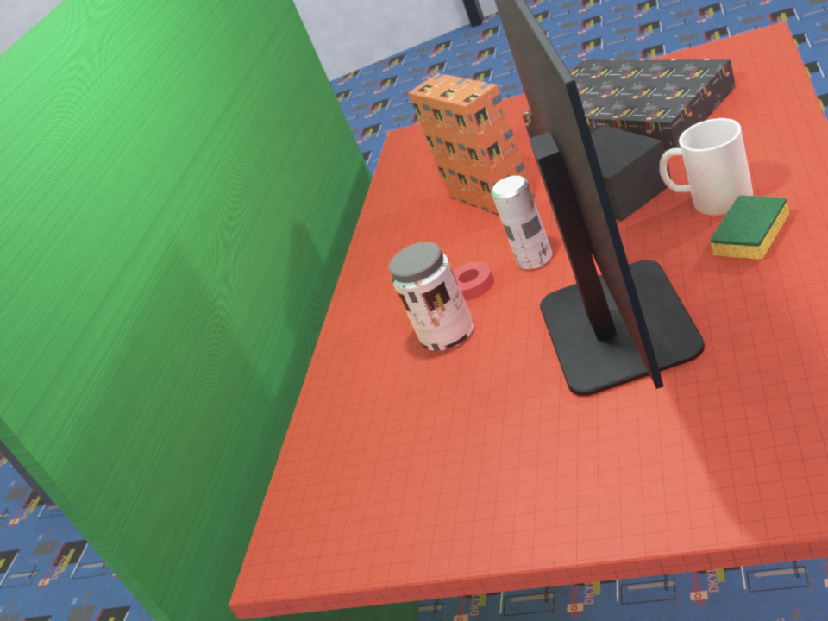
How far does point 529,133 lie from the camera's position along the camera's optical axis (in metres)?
1.709

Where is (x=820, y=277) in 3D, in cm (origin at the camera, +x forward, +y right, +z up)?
(117.1, 49.4, 4.0)

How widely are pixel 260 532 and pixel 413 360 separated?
317mm

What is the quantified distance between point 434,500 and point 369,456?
0.133 m

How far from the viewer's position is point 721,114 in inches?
61.20

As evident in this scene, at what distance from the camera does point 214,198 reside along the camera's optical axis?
140.9 cm

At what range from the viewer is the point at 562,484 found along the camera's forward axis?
1.060 m

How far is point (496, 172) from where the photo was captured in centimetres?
149.9

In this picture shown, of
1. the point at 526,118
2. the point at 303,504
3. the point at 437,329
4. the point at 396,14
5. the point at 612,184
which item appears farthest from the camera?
the point at 396,14

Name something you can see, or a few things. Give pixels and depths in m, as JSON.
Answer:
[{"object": "sponge", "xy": [749, 227], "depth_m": 1.252}]

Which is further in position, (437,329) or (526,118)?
(526,118)

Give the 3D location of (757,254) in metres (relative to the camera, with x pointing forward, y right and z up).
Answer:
(1.232, 0.440, 0.071)

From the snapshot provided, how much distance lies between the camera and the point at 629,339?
1.193 metres

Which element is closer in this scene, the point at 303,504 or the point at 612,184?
the point at 303,504

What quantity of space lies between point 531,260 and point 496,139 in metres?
0.216

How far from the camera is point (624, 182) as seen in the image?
1.392 m

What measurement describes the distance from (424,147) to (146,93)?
2.235 ft

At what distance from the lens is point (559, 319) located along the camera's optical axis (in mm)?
1273
